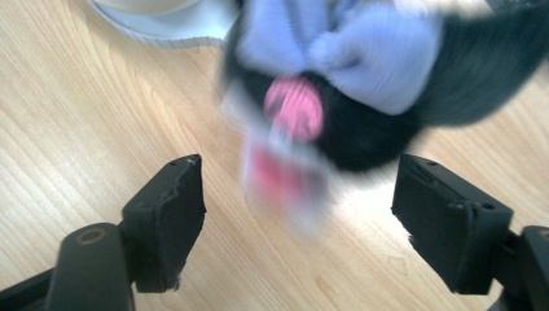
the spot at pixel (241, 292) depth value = 0.230 m
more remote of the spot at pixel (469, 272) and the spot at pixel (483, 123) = The spot at pixel (483, 123)
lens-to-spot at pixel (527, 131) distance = 0.238 m
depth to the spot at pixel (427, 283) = 0.233 m
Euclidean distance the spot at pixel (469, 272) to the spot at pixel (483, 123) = 0.219 m
